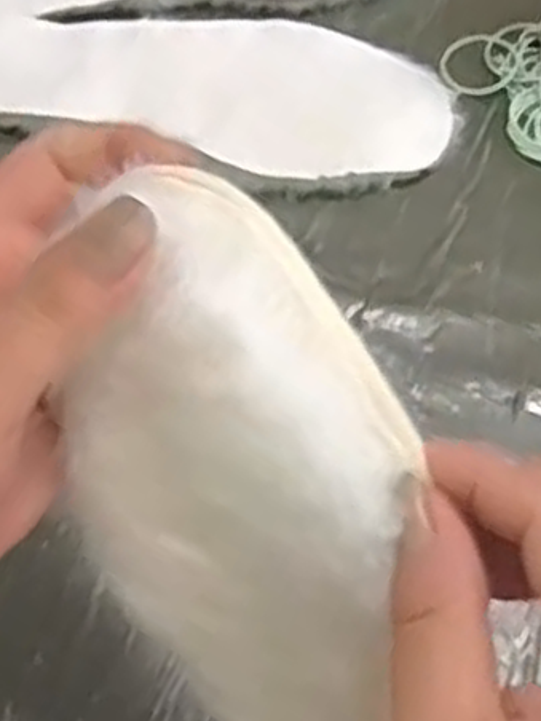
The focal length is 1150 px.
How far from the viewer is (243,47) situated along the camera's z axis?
573mm

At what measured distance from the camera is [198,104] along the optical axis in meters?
0.558

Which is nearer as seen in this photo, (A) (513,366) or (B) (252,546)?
(B) (252,546)

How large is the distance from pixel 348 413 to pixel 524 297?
11.93 inches

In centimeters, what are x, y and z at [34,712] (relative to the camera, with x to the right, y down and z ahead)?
(-8.8, 12.9, 46.1)

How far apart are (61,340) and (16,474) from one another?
0.154ft

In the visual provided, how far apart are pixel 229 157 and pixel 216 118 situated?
24 millimetres

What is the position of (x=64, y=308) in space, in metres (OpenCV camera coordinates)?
(-0.044, -0.012, 0.250)

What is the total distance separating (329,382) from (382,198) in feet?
1.060

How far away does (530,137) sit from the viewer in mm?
572

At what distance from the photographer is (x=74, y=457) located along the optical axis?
29.4 centimetres

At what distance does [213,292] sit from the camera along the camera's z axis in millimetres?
249

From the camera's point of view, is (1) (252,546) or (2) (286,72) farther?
(2) (286,72)

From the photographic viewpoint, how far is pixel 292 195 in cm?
55.5

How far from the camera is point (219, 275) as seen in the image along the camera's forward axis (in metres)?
0.249

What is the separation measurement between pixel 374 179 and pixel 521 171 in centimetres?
7.8

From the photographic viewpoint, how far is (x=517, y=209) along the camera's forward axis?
559 millimetres

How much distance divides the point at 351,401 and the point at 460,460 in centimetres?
3.0

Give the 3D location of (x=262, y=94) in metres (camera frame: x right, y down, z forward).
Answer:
(-0.004, -0.132, 0.561)

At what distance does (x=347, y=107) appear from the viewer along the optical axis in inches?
22.07

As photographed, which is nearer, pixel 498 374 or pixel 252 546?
pixel 252 546
